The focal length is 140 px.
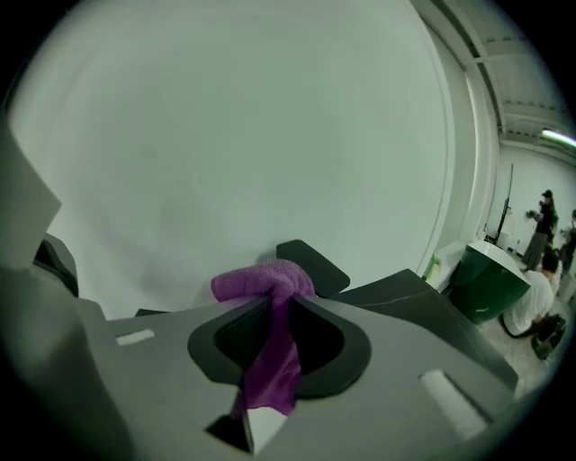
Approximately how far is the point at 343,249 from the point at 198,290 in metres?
0.293

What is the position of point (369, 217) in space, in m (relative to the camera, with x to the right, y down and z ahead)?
(0.157, -0.022, 0.242)

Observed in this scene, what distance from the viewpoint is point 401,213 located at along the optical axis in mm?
257

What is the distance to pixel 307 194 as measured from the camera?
20.5 centimetres

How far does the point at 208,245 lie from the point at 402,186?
0.392 m

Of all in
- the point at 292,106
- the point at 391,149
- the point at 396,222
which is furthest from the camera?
the point at 396,222

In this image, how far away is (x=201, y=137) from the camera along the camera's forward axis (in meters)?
0.147

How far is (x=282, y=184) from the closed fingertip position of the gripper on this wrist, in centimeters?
14.7

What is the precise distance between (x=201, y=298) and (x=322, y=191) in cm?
30.3

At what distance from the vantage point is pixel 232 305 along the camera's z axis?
0.258 feet

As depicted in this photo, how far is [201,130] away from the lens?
0.470ft

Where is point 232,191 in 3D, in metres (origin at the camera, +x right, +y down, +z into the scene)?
(-0.080, -0.053, 0.182)

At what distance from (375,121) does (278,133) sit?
180 millimetres

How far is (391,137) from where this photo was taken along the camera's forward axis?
7.62 inches

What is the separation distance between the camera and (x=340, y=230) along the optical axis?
23.8 cm

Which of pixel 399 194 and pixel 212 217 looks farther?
pixel 399 194

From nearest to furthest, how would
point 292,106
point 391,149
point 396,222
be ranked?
point 292,106, point 391,149, point 396,222

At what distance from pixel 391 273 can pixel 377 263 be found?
0.086 meters

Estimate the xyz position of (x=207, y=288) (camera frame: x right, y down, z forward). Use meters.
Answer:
(-0.155, 0.114, 0.225)

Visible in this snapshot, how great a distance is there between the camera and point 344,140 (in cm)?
18.6

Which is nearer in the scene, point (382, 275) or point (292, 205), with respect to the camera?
point (292, 205)

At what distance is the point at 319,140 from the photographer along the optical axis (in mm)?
180

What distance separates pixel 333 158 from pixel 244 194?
0.482 ft

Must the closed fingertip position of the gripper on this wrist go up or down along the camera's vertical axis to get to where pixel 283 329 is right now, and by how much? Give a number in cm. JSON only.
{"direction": "down", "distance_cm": 3.5}

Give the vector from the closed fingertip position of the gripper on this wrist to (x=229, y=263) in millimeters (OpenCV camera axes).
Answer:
(-94, 6, 112)

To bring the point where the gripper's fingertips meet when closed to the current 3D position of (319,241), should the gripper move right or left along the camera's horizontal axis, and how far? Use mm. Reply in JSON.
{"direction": "right", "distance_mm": 62}
